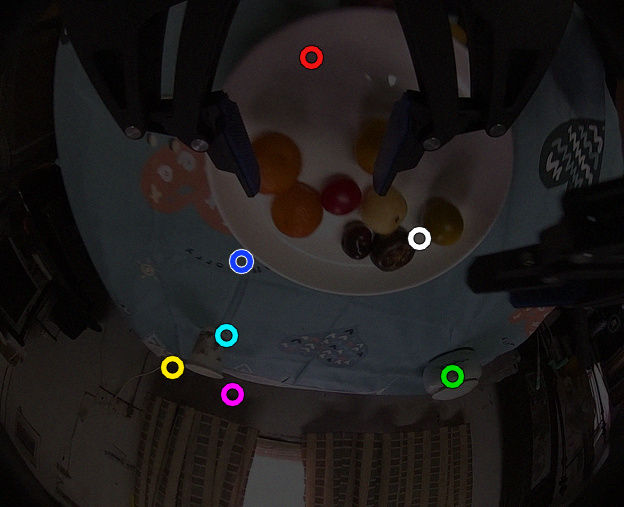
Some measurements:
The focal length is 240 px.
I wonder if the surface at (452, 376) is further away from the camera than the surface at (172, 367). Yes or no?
no
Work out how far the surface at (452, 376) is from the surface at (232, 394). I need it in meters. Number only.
0.879
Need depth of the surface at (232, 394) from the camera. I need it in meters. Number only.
0.858
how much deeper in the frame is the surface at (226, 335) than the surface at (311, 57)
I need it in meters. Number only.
0.269
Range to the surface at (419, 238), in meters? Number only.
0.227
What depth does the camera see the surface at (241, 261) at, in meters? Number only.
0.277
